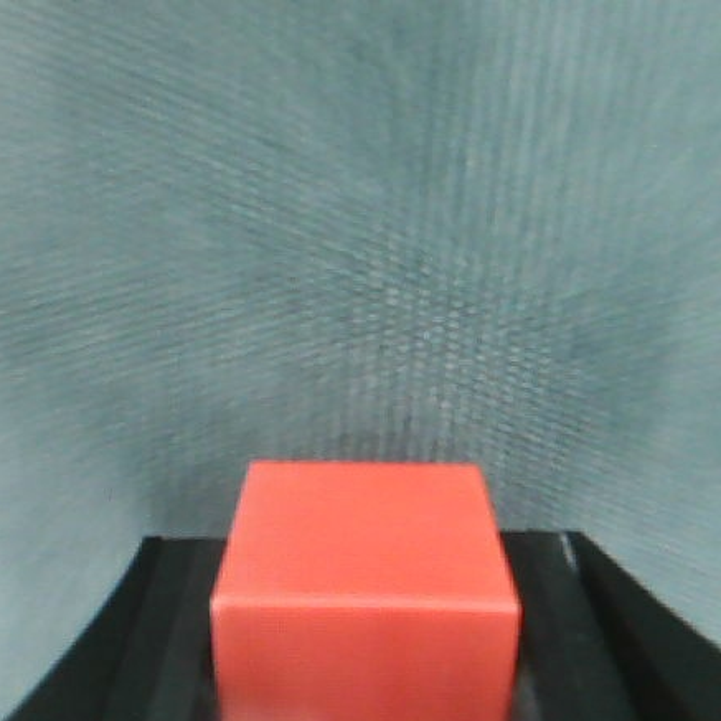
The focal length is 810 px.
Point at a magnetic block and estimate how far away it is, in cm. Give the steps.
Pixel: (365, 614)
Endpoints: (213, 626), (518, 626)
Apparent span = 518 - 213 = 305 px
Physical span ≈ 3.3 cm
Depth = focal length * physical span / apparent span = 810 * 3.3 / 305 = 8.8 cm
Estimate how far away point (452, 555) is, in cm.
9.2
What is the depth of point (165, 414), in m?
0.12
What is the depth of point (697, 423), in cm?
11.7
